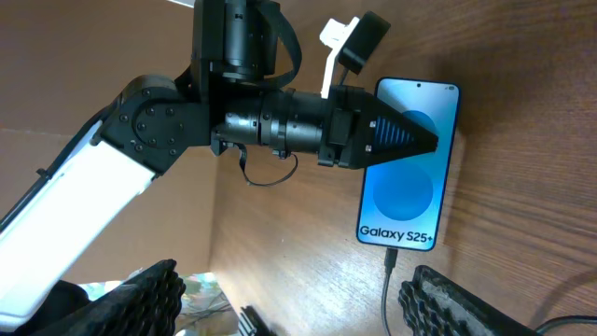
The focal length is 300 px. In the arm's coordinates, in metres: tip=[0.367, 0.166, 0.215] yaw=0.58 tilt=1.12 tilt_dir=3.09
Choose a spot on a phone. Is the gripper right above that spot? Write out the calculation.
Phone: pixel (405, 181)
Going straight down, the gripper lands at: (571, 241)
Gap right in the image ≈ -0.102 m
Gap up in the image ≈ 0.047 m
Image right, in the arm's axes = (cos(yaw), sin(yaw)) = (cos(0.58), sin(0.58)) = (0.836, 0.548)
Image up, in the arm's axes = (-sin(yaw), cos(yaw)) = (-0.548, 0.836)
Move = gap right · image right + gap up · image up = -0.102 · (0.836, 0.548) + 0.047 · (-0.548, 0.836) = (-0.111, -0.017) m
New position = tip + move = (0.367, 0.166) + (-0.111, -0.017) = (0.256, 0.149) m
Distance to move = √((-0.111)² + (-0.017)²) = 0.112 m
Lined up (within 0.02 m)? 0.112 ≥ 0.02, so no
